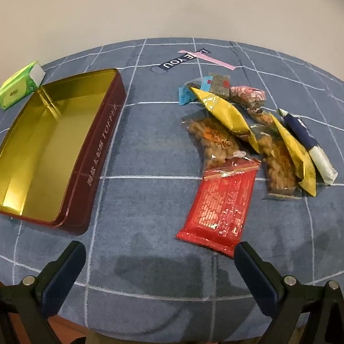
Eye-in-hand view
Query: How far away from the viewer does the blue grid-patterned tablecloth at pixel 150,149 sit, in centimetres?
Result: 21.6 cm
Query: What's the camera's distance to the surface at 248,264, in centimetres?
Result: 8.4 cm
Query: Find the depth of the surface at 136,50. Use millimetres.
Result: 358 mm
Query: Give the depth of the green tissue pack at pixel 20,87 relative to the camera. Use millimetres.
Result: 297 mm
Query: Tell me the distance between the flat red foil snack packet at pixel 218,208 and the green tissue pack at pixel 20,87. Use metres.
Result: 0.513 m
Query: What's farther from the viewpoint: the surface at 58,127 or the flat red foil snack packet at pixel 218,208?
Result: the surface at 58,127
